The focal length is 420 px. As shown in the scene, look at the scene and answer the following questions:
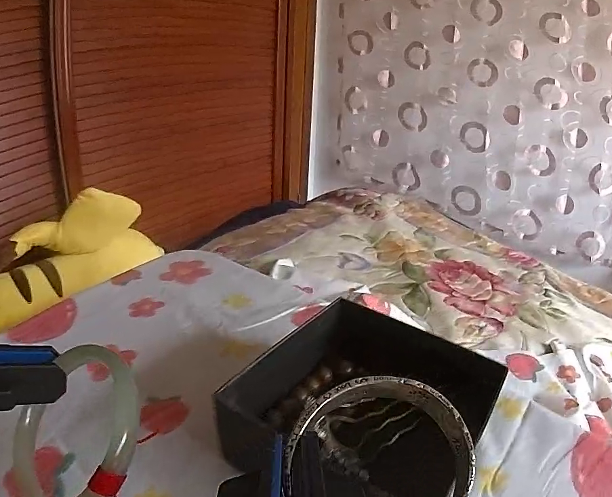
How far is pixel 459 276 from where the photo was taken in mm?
1034

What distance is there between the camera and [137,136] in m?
0.900

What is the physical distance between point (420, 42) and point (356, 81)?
41.2 cm

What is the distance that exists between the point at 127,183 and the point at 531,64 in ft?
5.546

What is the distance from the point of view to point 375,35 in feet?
6.346

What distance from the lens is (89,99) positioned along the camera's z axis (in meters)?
0.762

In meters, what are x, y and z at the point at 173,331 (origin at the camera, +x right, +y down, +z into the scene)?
(-0.113, 0.068, 0.340)

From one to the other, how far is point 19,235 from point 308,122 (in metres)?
1.882

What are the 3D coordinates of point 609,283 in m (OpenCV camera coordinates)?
(1.437, 0.078, 1.600)

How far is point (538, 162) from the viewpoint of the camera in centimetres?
168.0

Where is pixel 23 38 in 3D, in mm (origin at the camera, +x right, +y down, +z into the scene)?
(-538, -460, 616)

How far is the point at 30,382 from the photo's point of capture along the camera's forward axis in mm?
129

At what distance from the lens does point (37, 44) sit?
2.123ft

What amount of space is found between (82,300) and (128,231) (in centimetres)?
35.7

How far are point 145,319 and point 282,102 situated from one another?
1.057 meters

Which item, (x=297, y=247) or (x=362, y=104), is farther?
(x=362, y=104)

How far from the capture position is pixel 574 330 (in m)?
0.849

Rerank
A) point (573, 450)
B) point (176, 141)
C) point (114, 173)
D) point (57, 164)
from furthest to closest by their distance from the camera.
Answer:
1. point (176, 141)
2. point (114, 173)
3. point (57, 164)
4. point (573, 450)

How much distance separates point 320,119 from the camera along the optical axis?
7.495 feet

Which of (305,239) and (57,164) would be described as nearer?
(57,164)

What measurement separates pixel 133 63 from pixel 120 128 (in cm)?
15.6

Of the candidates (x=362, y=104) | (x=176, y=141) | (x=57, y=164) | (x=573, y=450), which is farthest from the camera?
(x=362, y=104)
